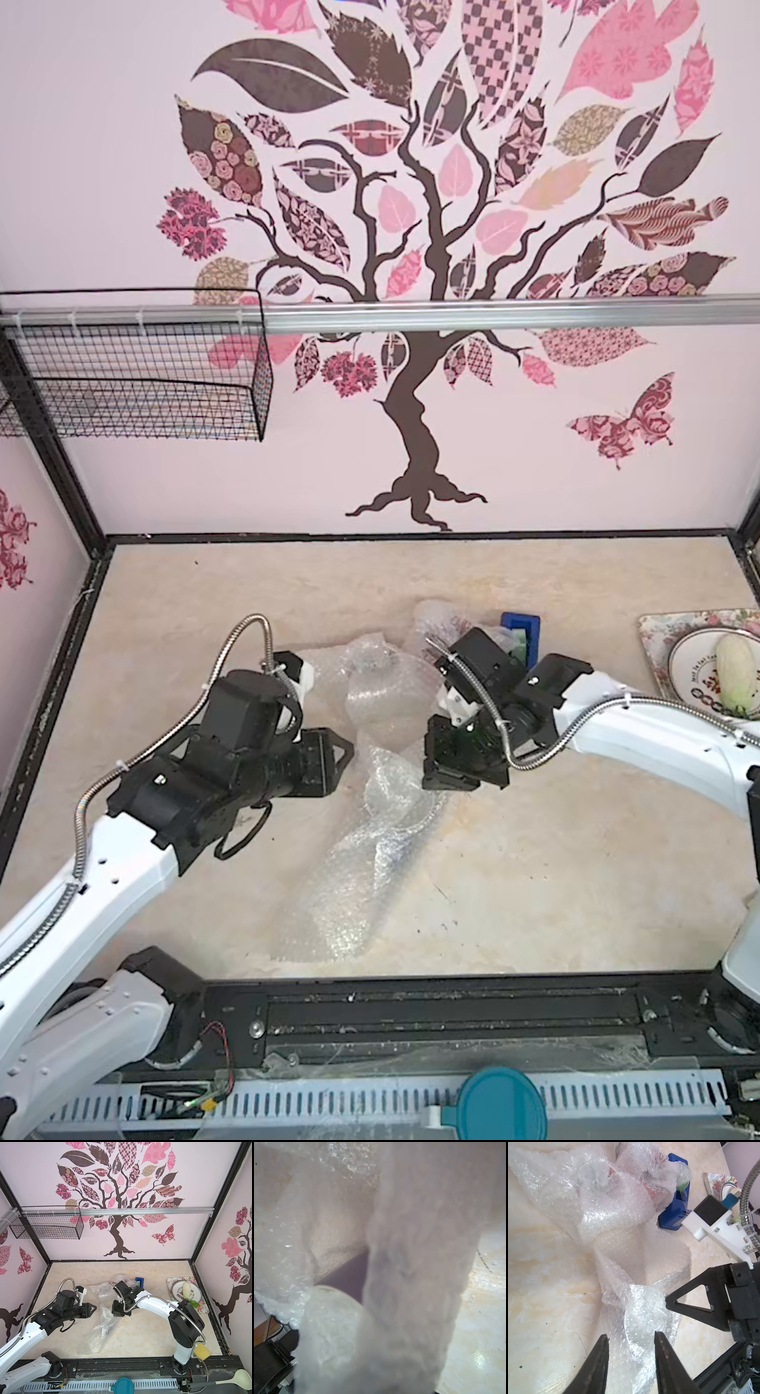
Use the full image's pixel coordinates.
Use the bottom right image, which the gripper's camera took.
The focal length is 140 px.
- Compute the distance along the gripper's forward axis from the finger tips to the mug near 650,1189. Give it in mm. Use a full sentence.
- To be level with the mug near 650,1189, the gripper must still advance 212 mm.
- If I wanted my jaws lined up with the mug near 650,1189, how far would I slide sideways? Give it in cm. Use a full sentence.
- Taken left-right from the claw, the mug near 650,1189 is located 3.7 cm right.
